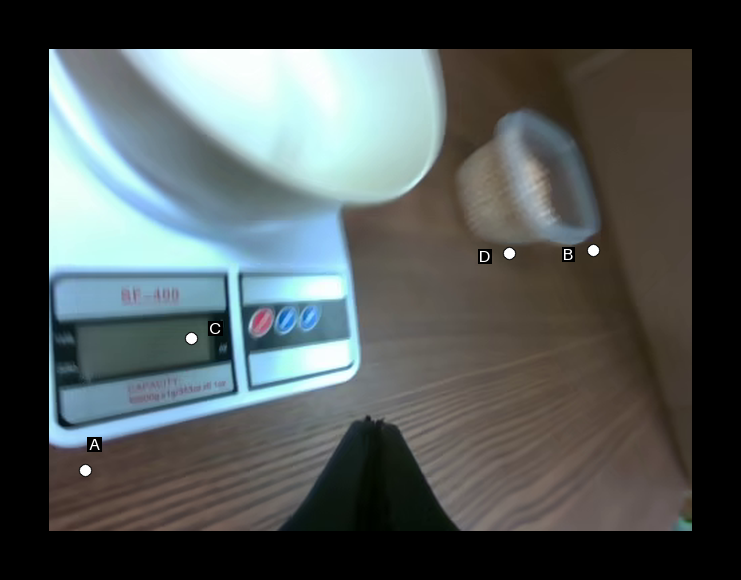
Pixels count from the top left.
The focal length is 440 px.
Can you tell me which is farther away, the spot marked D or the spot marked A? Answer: The spot marked D.
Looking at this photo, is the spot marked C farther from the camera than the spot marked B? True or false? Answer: False.
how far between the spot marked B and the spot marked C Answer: Around 65.0 cm.
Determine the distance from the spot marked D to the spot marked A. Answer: Around 40.5 cm.
